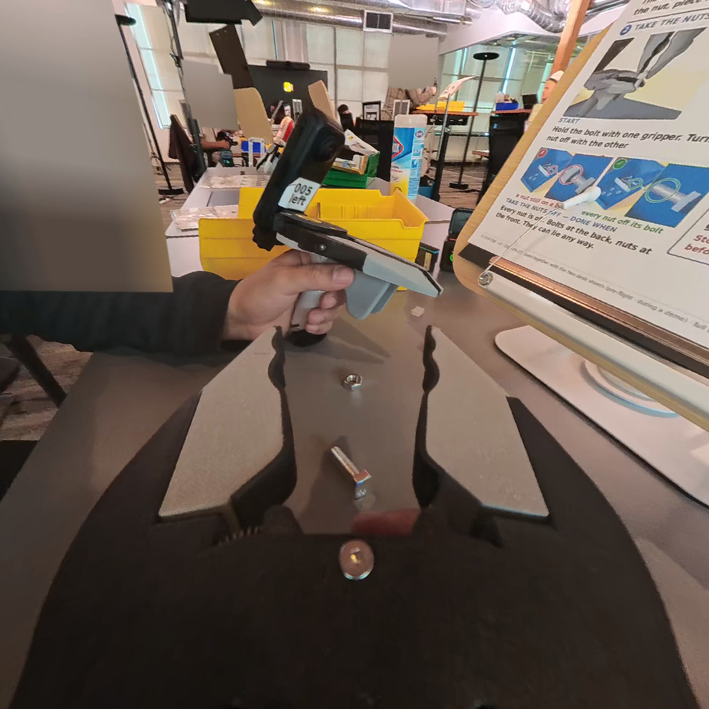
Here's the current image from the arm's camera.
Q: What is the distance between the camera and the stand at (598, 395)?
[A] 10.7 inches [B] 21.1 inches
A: A
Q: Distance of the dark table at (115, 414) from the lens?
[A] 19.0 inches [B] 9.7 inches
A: B
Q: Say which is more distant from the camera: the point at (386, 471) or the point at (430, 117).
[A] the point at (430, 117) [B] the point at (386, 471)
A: A
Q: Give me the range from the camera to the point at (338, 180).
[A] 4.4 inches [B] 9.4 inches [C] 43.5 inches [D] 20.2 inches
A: C
